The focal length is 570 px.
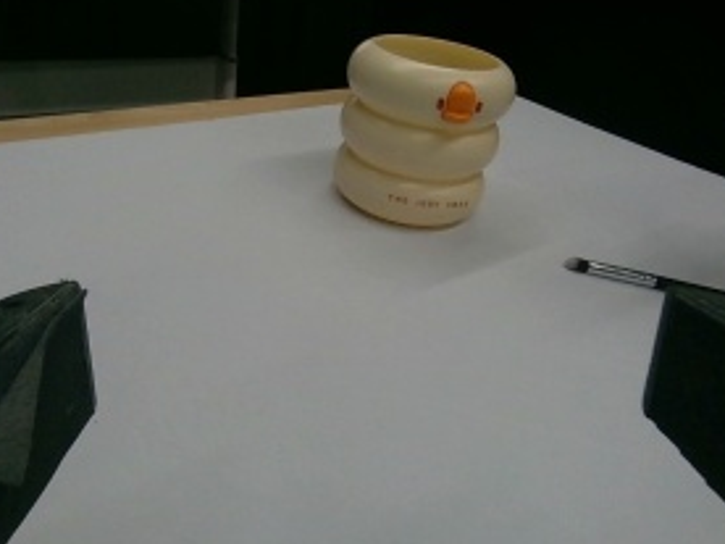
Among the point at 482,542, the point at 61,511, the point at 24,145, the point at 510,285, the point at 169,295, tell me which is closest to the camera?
the point at 61,511

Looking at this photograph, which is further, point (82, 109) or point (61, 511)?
point (82, 109)

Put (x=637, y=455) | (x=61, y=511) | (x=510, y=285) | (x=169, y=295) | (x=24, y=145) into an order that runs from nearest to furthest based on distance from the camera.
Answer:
(x=61, y=511) < (x=637, y=455) < (x=169, y=295) < (x=510, y=285) < (x=24, y=145)

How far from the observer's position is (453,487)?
207mm

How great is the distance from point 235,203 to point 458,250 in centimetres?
14.2

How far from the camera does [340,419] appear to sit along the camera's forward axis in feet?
0.733

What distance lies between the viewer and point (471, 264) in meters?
0.344

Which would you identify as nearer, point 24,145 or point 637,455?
point 637,455

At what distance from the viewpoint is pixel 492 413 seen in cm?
24.2

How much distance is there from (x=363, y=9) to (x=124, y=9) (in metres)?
0.664

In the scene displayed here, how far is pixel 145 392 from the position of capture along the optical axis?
0.215 metres

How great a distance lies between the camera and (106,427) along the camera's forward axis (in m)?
0.198

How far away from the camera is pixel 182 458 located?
19.4 cm

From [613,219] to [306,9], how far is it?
1487 mm

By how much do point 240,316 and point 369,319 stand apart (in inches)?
2.48

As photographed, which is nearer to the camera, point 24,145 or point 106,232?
point 106,232

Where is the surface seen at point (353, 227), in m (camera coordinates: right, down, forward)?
(-0.007, -0.028, 0.356)

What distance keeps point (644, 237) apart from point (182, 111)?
0.383 meters

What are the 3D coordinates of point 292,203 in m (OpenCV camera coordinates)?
(-0.046, -0.045, 0.370)

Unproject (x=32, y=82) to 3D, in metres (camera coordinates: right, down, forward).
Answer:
(-0.910, -0.524, 1.488)

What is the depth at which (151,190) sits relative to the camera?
35.2cm

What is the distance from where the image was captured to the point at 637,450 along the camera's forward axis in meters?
0.241

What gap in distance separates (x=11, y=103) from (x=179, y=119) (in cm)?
134.0
